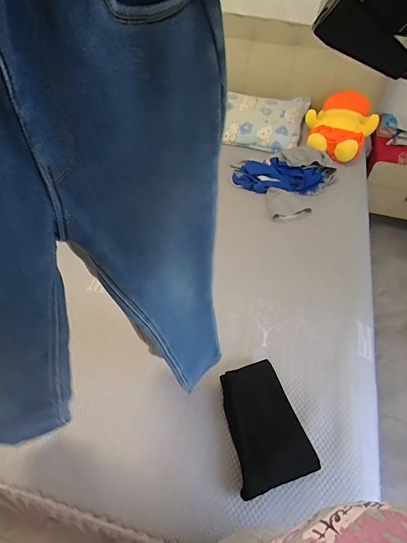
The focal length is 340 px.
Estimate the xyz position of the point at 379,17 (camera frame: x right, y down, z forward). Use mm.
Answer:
(111, -161, 214)

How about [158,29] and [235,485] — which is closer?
[158,29]

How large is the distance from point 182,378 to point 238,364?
258mm

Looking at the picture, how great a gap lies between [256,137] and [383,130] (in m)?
0.847

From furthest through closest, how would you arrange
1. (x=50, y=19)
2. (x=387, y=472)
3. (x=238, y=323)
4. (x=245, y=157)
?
(x=245, y=157), (x=387, y=472), (x=238, y=323), (x=50, y=19)

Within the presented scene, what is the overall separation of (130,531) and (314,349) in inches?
25.82

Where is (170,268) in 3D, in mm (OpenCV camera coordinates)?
(-48, -5, 490)

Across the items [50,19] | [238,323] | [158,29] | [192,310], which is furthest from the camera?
[238,323]

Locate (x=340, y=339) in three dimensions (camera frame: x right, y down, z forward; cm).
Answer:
(42.5, 21.1, 106.4)

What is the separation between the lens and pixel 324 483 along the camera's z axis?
0.809 metres

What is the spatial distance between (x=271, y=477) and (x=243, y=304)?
0.483 metres

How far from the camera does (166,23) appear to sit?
0.256 metres

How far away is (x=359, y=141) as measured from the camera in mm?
1532

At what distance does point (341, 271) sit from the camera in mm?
1241

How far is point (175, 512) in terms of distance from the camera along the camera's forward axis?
759 mm

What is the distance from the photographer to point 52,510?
2.569 feet

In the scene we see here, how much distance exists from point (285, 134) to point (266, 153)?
136 mm

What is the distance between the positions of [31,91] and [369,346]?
1.096 m

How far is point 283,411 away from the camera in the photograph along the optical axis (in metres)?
0.868

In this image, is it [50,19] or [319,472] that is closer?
[50,19]

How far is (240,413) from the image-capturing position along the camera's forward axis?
0.859m

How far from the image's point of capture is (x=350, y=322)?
1.100 metres

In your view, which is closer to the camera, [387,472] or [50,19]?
[50,19]
